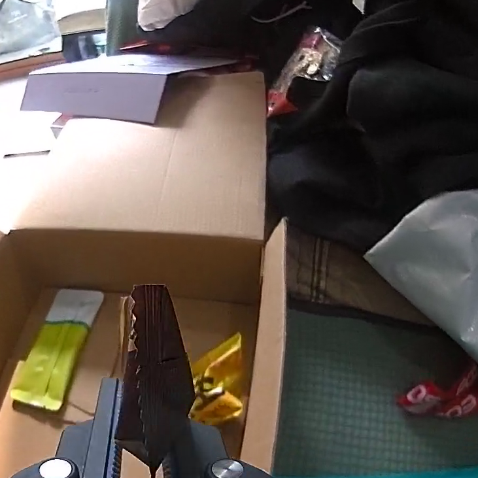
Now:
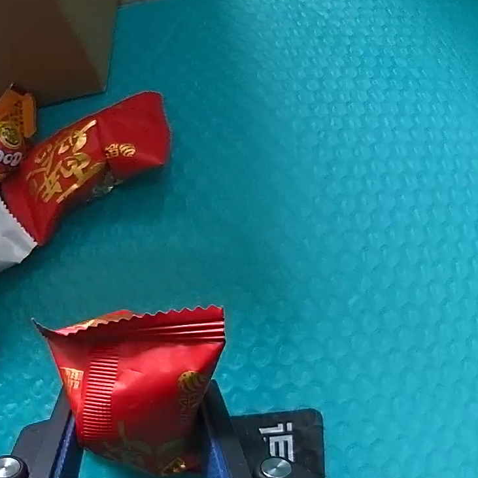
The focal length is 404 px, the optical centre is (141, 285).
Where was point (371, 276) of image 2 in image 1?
out of view
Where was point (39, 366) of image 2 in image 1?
out of view
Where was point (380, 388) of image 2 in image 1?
out of view
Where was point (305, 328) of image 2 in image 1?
out of view
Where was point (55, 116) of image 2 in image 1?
out of view
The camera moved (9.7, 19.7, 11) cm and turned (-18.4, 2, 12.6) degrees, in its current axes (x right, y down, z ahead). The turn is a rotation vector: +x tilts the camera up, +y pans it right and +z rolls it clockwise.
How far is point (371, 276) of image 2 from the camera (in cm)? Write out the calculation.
In image 1: out of view, so can't triangulate
Depth ≈ 12.6 cm
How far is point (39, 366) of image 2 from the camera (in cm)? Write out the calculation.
In image 1: out of view, so can't triangulate
Depth ≈ 15.0 cm
